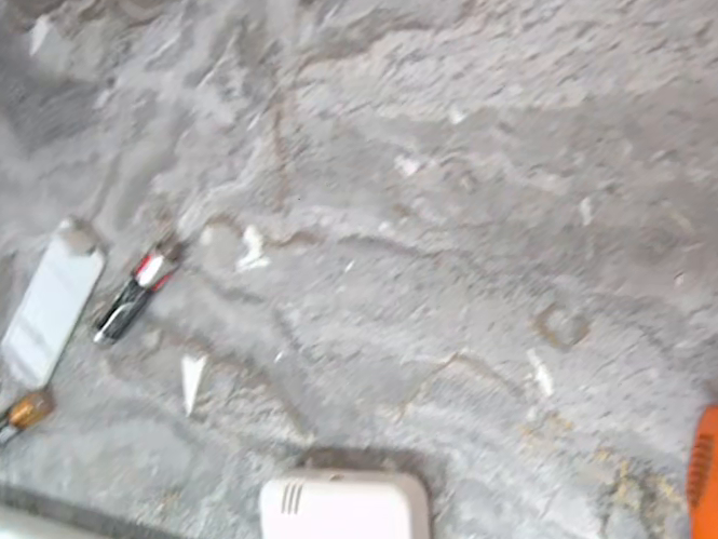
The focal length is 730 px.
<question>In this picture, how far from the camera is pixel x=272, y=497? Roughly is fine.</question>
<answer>22 centimeters.</answer>
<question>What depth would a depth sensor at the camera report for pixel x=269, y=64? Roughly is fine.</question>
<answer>Looks like 24 centimeters.</answer>
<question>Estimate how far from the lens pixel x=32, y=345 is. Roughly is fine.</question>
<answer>Roughly 30 centimeters from the viewpoint.</answer>
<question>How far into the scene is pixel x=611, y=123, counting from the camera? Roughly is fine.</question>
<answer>I'd say 19 centimeters.</answer>
